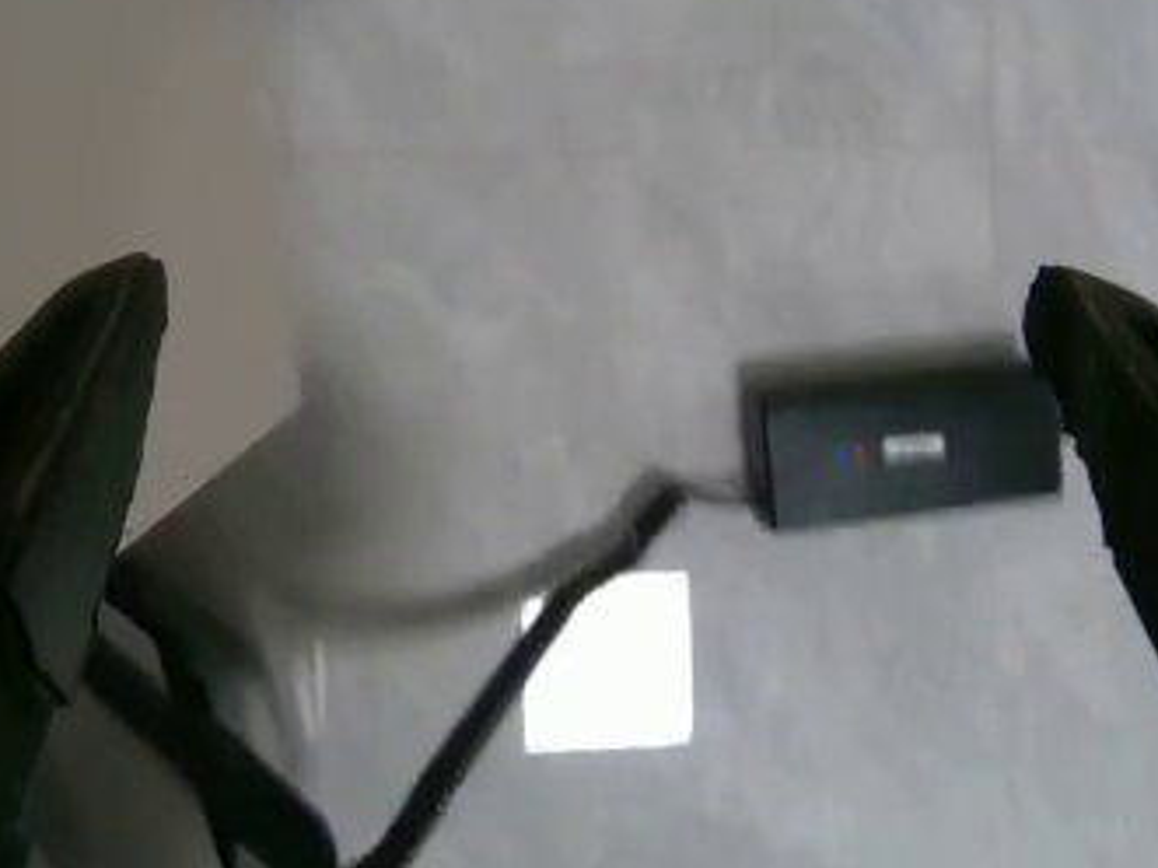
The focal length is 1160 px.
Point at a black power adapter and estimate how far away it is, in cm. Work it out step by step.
Pixel: (893, 432)
Endpoints: (894, 355), (909, 512)
Size in the image = √((909 - 894)² + (512 - 355)²) = 158 px
Real size ≈ 10.8 cm
Distance = focal length · real size / size in the image = 1160 · 10.8 / 158 = 79.3 cm
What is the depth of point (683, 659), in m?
0.811
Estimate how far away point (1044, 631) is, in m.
0.833
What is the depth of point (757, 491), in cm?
79.8
